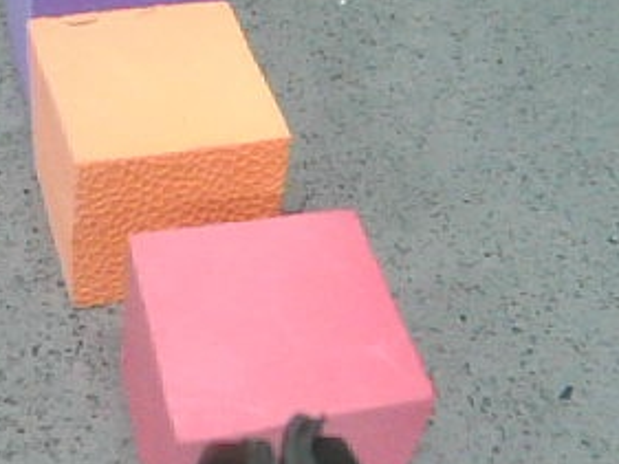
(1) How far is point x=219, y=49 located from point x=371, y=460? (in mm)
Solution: roughly 126 mm
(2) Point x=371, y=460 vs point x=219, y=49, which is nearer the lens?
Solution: point x=371, y=460
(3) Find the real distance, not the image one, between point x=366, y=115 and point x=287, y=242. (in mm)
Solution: roughly 139 mm
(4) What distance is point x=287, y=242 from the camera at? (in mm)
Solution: roughly 261 mm
